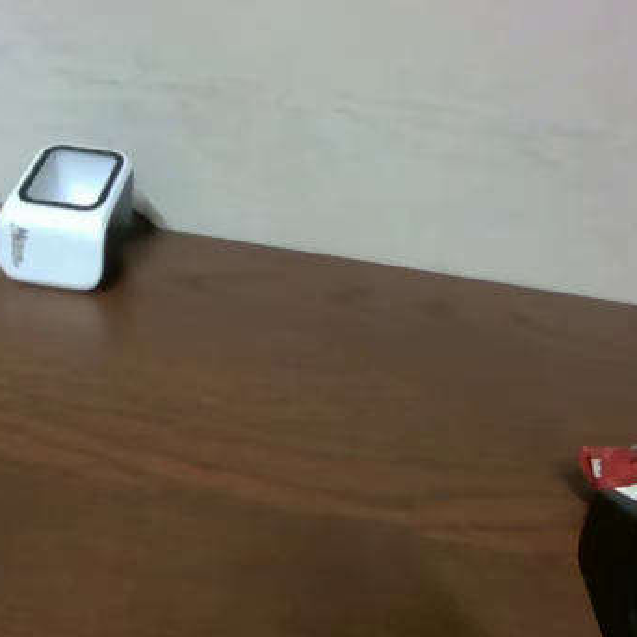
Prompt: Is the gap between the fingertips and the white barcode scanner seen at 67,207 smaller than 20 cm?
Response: no

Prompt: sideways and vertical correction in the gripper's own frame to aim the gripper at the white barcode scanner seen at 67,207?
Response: 15.8 cm to the left, 3.6 cm down

